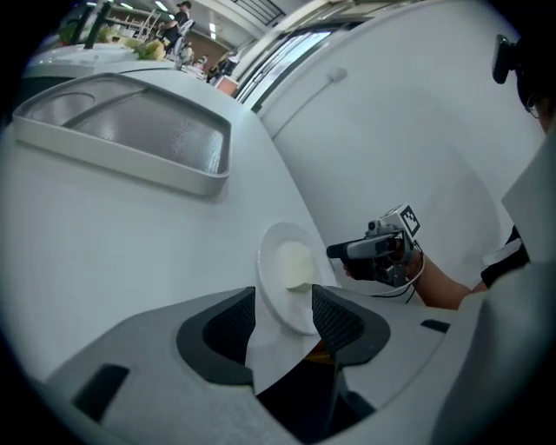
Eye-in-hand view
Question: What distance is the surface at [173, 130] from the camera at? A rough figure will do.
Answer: That's 0.14m.

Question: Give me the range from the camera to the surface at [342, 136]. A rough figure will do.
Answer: Roughly 0.43m from the viewpoint.

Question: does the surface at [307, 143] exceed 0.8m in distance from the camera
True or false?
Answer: False.

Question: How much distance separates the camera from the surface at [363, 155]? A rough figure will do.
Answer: I'd say 0.38m.

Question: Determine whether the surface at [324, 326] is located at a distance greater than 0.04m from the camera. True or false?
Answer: True.

